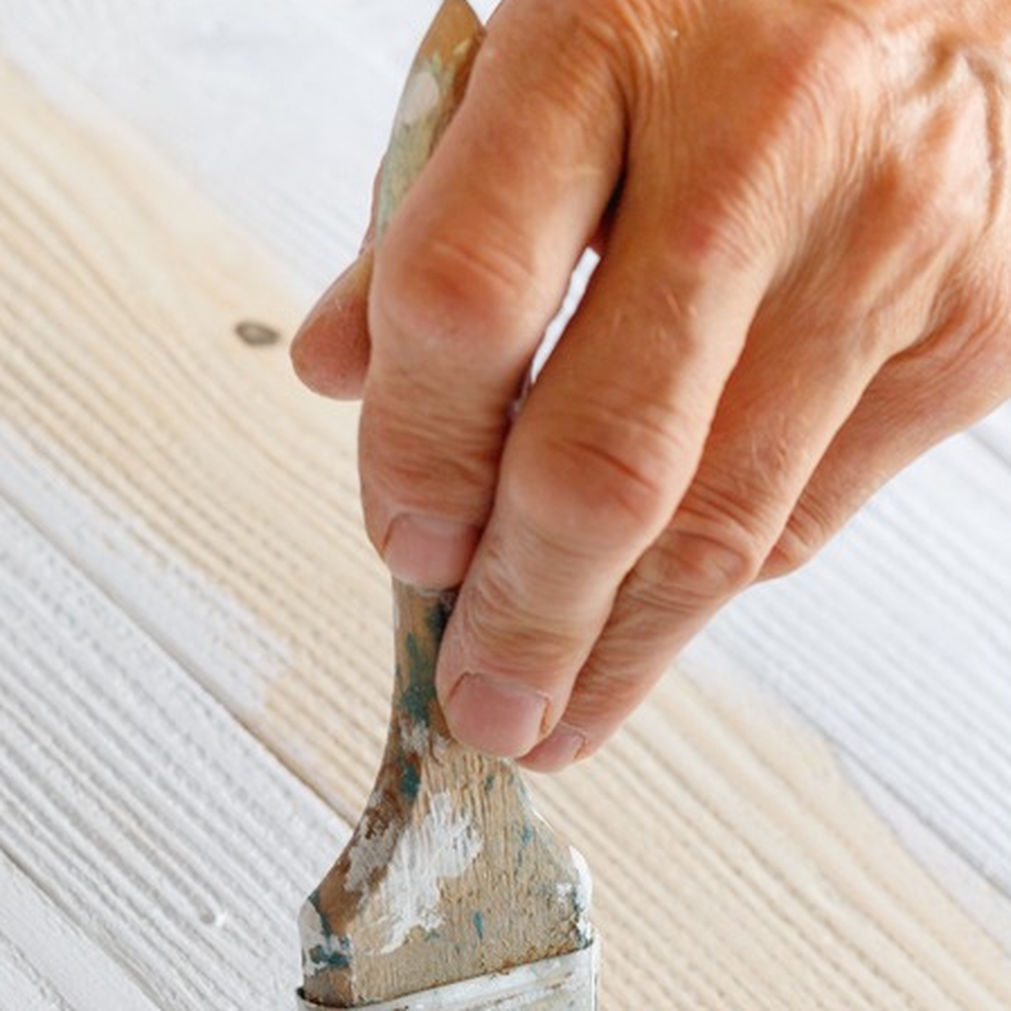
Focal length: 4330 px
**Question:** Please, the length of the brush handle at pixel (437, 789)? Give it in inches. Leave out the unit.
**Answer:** 5.1

